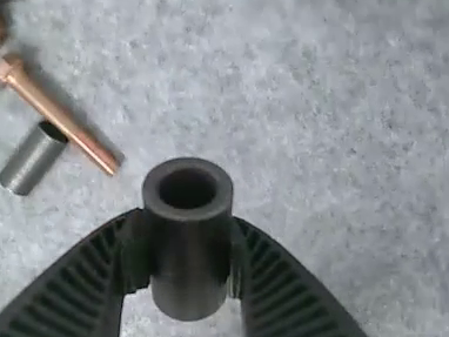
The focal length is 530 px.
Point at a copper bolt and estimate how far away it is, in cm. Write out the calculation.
Pixel: (9, 72)
Opposite edges: (0, 62), (112, 174)
Size in the image = √((112 - 0)² + (174 - 62)²) = 158 px
Physical size ≈ 7.2 cm
Depth = focal length · physical size / size in the image = 530 · 7.2 / 158 = 24.2 cm
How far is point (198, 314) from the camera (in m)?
0.130
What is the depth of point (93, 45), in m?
0.253
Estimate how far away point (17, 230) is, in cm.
27.1
